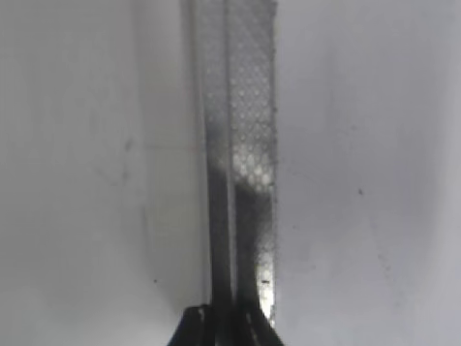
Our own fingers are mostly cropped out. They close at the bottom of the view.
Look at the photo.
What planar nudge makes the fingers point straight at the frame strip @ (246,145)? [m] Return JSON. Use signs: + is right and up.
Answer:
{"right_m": 0.007, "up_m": 0.049}
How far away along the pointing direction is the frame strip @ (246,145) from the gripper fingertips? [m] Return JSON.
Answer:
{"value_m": 0.007}
